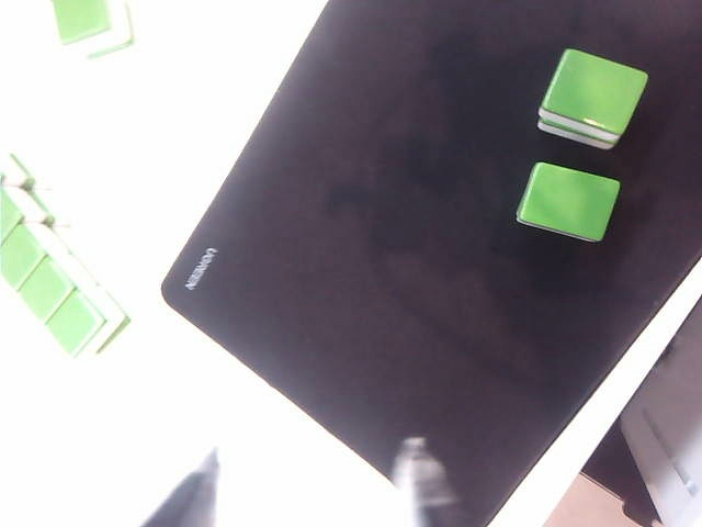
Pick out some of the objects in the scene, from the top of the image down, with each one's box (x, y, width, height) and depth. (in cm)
1. black desk mat: [163, 0, 539, 525]; 34.0 cm
2. green mahjong tile: [542, 49, 106, 86]; 26.3 cm
3. green mahjong tile: [517, 162, 103, 80]; 26.4 cm
4. green mahjong tile: [0, 187, 23, 57]; 36.0 cm
5. green mahjong tile: [0, 224, 45, 66]; 35.9 cm
6. green mahjong tile: [20, 257, 55, 65]; 35.5 cm
7. green mahjong tile: [47, 290, 57, 66]; 35.1 cm

